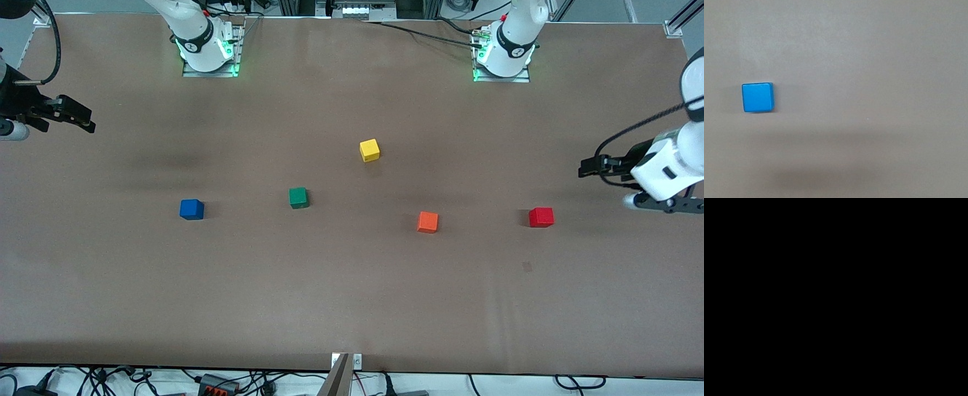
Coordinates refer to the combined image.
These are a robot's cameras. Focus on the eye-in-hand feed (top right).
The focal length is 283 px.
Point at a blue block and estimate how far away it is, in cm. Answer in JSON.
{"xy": [757, 97], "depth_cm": 49.8}
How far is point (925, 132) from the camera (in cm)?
55.6
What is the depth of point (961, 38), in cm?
52.4
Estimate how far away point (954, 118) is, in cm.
55.1
